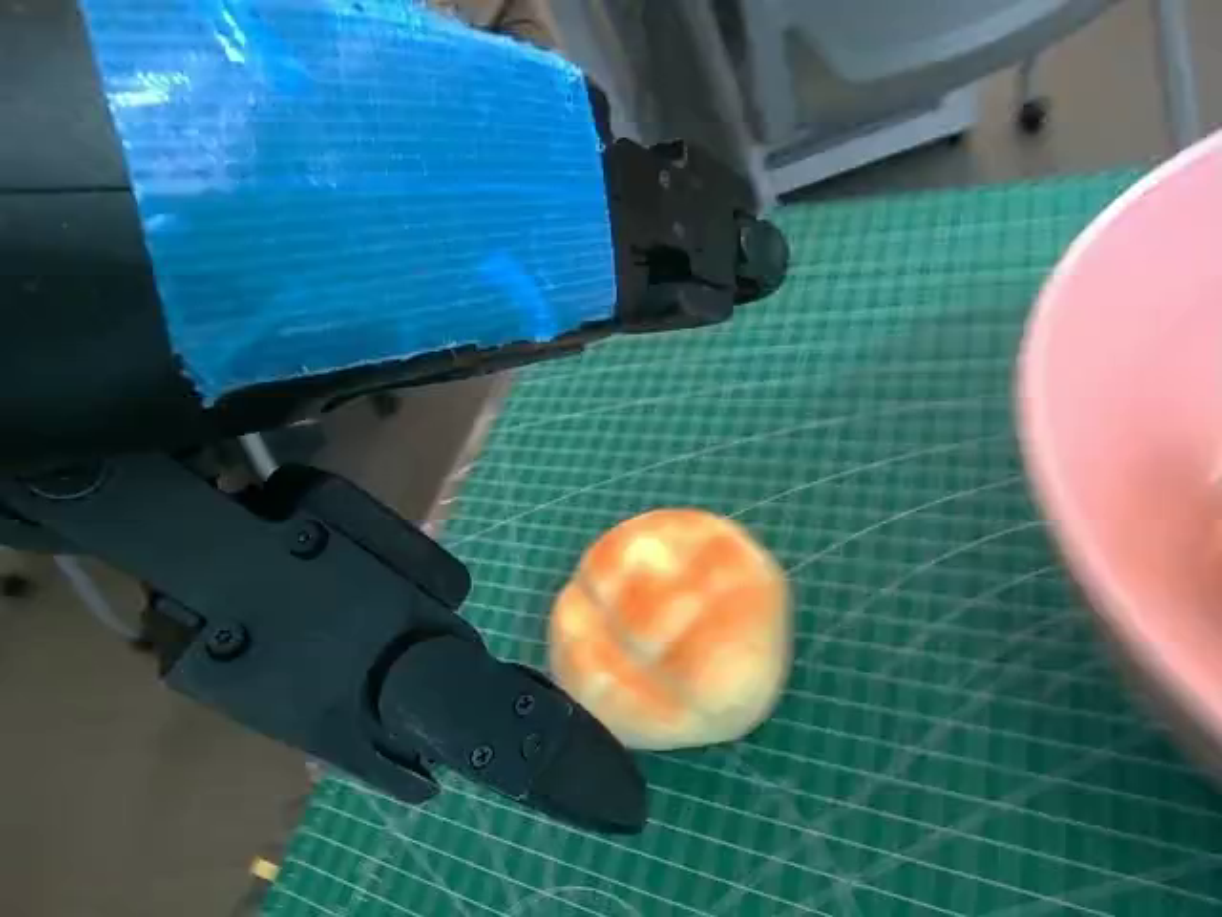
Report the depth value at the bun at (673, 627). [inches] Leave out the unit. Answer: 8.5
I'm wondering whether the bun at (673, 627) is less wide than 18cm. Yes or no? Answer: yes
